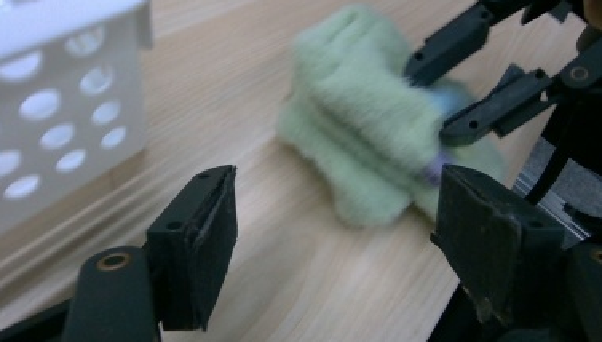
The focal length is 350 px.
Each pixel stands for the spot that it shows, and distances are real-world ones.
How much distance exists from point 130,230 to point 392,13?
22.8cm

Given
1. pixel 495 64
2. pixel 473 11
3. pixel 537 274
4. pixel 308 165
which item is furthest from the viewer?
pixel 495 64

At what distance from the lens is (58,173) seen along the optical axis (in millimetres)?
117

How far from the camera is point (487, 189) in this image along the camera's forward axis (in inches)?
3.00

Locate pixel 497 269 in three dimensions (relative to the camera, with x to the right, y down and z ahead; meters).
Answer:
(0.039, 0.020, 0.068)

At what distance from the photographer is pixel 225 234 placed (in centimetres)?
8.6

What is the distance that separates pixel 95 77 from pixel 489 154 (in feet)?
0.500

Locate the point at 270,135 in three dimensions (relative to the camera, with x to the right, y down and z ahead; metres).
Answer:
(-0.015, -0.018, 0.172)

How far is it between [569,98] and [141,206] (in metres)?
0.166

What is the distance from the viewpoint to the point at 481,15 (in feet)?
0.446

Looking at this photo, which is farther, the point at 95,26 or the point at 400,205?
the point at 400,205

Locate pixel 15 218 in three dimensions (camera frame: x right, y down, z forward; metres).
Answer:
(-0.095, 0.016, 0.117)

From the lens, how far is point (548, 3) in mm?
150

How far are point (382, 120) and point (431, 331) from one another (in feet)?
0.300

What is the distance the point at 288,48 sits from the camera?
0.206 metres

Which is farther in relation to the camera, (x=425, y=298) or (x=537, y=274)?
(x=425, y=298)

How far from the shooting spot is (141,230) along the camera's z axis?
0.134 meters

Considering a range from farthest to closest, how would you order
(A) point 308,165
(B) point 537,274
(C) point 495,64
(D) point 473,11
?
(C) point 495,64 > (A) point 308,165 > (D) point 473,11 > (B) point 537,274

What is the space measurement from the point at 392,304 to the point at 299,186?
0.214 feet

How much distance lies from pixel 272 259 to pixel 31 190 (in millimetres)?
86

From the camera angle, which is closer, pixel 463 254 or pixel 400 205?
pixel 463 254

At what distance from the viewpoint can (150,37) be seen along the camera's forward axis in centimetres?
10.0

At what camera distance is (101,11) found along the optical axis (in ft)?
0.244
